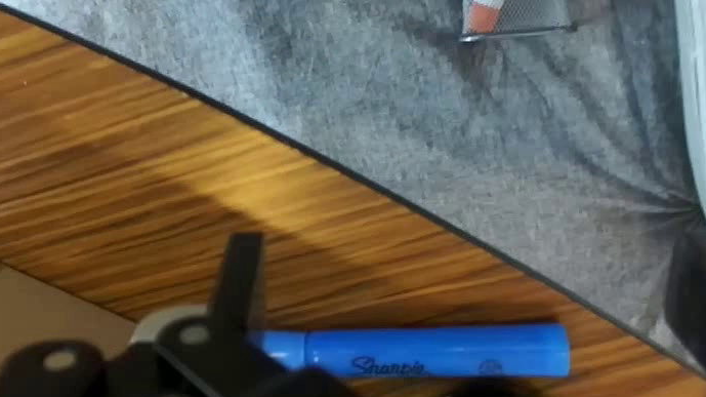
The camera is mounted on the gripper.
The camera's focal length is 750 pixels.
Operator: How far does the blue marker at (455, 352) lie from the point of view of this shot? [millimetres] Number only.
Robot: 266
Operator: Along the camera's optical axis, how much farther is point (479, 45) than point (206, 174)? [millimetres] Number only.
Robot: 463
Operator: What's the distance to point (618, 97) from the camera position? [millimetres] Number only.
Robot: 723
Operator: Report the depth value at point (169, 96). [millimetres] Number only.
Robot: 239
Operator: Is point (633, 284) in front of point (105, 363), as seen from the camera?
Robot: No
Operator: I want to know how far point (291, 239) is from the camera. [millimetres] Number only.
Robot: 264
